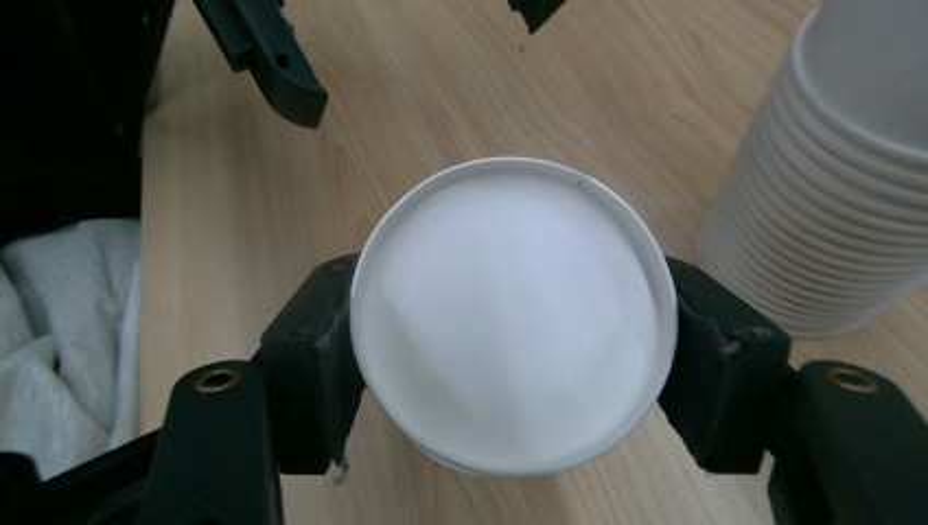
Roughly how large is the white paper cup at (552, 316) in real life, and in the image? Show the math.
Actual size ≈ 5.3 cm
Opposite edges: (351, 316), (675, 316)
Size in the image = 675 − 351 = 324 px
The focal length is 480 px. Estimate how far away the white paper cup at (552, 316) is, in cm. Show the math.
Distance = focal length × actual size ÷ size in the image = 480 × 5.3 ÷ 324 = 7.9 cm
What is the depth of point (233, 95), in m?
0.327
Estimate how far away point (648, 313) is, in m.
0.079
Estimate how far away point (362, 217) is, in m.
0.255
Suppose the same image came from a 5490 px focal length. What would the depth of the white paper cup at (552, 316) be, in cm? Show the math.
Distance = focal length × actual size ÷ size in the image = 5490 × 5.3 ÷ 324 = 89.8 cm
